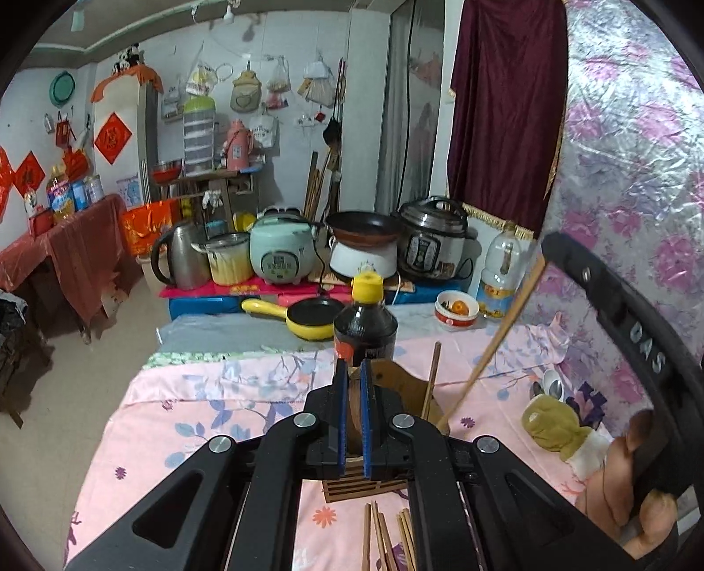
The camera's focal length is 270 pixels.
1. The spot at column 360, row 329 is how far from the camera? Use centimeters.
approx. 29.3 cm
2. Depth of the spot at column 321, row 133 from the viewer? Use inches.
approx. 78.5 in
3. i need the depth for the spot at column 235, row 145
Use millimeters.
approx. 1593 mm
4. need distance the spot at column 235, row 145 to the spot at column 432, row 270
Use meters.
approx. 1.593 m
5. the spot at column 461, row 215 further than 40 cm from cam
yes
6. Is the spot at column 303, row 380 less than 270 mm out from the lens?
no
